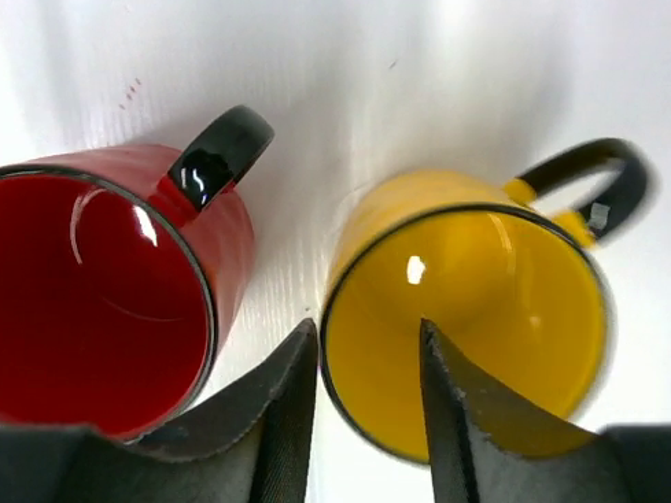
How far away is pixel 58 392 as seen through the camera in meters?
0.186

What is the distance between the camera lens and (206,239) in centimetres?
16.4

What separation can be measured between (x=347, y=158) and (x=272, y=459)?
162 mm

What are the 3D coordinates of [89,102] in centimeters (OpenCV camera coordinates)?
(-10.0, -6.1, 22.6)

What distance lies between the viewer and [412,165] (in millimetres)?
229

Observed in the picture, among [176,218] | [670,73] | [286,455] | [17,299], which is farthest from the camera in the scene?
[670,73]

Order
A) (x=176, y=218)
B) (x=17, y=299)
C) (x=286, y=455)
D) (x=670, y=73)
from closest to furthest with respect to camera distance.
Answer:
(x=286, y=455), (x=176, y=218), (x=17, y=299), (x=670, y=73)

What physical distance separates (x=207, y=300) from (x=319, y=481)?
0.528 ft

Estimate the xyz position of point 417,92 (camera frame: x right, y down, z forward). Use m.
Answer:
(0.034, -0.066, 0.221)

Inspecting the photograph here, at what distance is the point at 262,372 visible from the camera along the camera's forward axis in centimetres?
10.6

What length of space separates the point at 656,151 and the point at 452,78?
0.096m

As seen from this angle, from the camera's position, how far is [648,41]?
0.695ft

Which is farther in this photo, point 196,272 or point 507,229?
point 507,229

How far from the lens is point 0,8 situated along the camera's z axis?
0.714 ft

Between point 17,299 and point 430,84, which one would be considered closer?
point 17,299

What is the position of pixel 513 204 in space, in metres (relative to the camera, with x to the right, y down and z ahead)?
(0.051, -0.013, 0.151)

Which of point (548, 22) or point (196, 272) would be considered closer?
point (196, 272)

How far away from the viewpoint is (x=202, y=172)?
15.5cm

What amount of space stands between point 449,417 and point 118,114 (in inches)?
7.62

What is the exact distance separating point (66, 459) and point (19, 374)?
172 millimetres

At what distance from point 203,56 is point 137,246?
0.085m

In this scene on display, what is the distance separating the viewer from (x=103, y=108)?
226 mm

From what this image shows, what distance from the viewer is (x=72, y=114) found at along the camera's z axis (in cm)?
22.8
